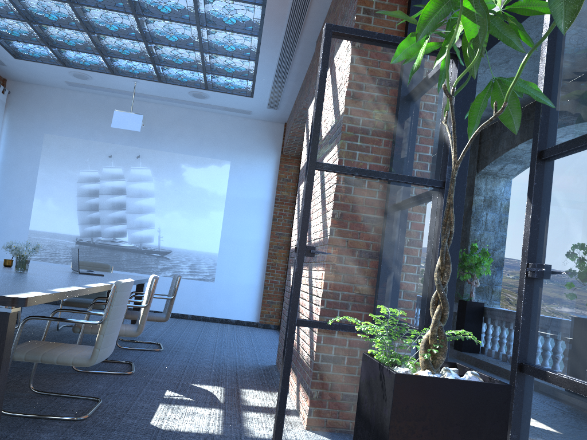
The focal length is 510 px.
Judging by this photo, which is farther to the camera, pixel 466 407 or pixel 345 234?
pixel 345 234

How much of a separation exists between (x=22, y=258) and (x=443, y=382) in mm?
4354

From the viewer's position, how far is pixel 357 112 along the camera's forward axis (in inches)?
108

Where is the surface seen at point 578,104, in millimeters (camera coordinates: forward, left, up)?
(1850, -1038, 494)

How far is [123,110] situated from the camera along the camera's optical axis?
9619mm

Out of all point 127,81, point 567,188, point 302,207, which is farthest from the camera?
point 127,81

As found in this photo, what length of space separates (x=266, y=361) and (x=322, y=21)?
160 inches

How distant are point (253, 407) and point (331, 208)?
2.11m

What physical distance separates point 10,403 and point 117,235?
631 centimetres

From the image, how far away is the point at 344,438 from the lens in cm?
266

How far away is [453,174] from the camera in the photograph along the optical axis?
60.6 inches

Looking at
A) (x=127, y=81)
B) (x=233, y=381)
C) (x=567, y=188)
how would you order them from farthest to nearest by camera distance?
(x=127, y=81), (x=233, y=381), (x=567, y=188)

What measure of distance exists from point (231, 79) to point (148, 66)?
129 cm

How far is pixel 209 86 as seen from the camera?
8.46 m

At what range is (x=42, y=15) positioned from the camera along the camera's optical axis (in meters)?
6.58

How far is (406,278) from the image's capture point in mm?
2739

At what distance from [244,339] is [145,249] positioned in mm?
2948

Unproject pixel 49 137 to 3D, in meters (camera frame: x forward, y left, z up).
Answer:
(9.43, 4.53, 1.90)

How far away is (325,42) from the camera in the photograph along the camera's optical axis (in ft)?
8.89

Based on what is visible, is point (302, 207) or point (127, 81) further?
point (127, 81)

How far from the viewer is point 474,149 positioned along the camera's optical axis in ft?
31.4

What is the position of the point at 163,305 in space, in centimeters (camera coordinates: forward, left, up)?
(954, 244, -123)
